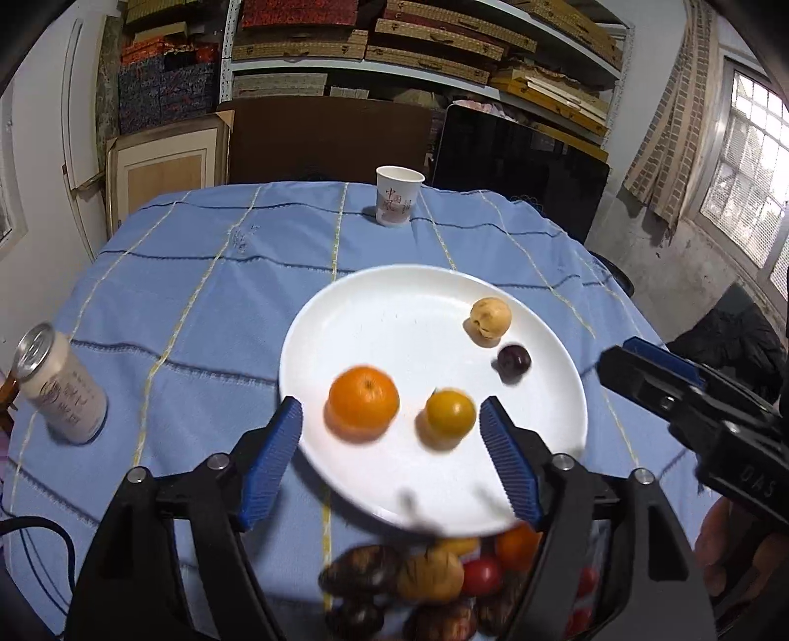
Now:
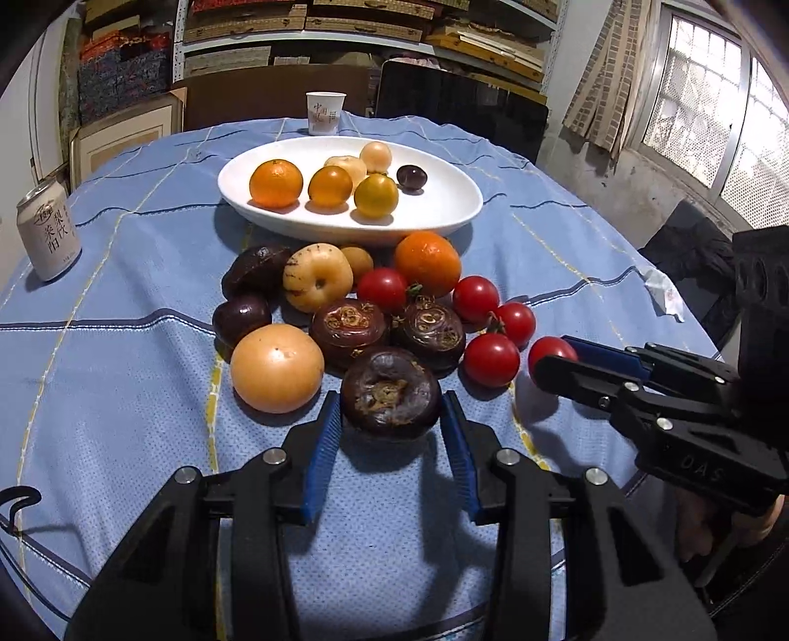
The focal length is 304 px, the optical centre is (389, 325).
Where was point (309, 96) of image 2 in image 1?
[381, 177]
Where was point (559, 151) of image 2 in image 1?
[615, 212]
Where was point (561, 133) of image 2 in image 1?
[619, 194]
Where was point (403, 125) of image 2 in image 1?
[479, 208]
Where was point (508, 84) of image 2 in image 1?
[570, 137]
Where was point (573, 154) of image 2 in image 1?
[630, 218]
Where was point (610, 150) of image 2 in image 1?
[669, 221]
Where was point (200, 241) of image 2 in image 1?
hidden
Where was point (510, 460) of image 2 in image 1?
on the gripper
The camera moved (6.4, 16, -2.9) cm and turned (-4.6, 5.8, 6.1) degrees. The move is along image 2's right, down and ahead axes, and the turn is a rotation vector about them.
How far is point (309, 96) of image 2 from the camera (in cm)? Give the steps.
Match in image 1: (381, 177)
Lens distortion: too large to triangulate
Depth by eye ≈ 40.6 cm
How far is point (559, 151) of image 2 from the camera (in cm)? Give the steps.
Match in image 1: (615, 212)
Lens distortion: too large to triangulate
Depth by eye ≈ 134.7 cm
